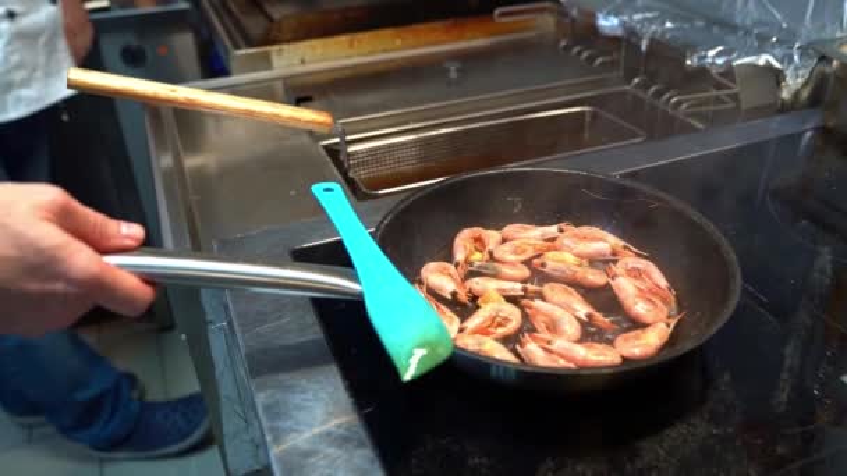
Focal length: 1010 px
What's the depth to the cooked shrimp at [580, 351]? 72.2 cm
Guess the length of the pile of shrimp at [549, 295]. 21.0 cm
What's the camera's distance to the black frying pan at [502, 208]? 90.4 cm
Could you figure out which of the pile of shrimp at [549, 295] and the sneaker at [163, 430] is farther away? the sneaker
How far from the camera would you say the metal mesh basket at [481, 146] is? 116.7 cm
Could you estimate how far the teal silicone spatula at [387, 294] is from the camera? 68.3 cm
